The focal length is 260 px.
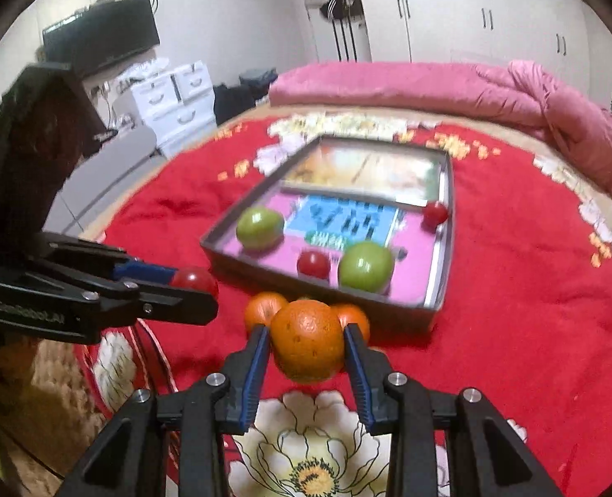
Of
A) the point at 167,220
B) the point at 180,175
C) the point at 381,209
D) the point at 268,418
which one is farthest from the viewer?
the point at 180,175

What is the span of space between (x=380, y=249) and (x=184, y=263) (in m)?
0.213

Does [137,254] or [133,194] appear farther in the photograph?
[133,194]

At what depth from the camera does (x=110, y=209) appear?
50.2 centimetres

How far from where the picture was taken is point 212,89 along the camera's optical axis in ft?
4.494

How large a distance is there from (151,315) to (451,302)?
0.686 feet

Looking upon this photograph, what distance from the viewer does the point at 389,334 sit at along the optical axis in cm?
17.9

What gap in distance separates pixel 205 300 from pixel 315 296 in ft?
0.316

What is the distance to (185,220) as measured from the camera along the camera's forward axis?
0.357 meters

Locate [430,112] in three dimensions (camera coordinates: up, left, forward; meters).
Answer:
(0.400, -0.355, 0.597)

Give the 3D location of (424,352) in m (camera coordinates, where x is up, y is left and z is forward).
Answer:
(-0.074, -0.086, 0.159)

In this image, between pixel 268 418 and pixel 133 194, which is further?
pixel 133 194

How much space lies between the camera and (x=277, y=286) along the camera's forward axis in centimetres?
21.6

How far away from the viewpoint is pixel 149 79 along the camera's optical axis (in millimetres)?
996

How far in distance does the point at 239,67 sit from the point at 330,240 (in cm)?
251.9

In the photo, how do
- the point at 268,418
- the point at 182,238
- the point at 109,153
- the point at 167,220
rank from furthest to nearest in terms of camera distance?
1. the point at 109,153
2. the point at 167,220
3. the point at 182,238
4. the point at 268,418

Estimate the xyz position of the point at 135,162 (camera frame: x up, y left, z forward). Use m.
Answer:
(0.457, 0.875, 1.047)

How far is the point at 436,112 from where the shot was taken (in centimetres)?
59.1

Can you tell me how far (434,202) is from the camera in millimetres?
244

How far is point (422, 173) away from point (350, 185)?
0.112 meters

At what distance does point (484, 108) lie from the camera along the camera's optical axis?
1.660 feet

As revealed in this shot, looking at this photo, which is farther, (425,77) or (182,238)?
(425,77)

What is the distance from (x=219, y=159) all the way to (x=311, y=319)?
458mm
